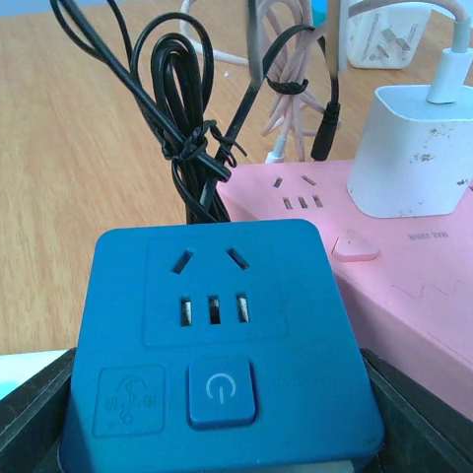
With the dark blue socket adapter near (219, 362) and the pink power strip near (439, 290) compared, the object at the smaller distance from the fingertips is the dark blue socket adapter.
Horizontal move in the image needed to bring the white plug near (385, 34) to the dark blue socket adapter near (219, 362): left.
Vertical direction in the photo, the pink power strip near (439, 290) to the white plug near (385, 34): up.
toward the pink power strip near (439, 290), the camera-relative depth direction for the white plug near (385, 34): closer
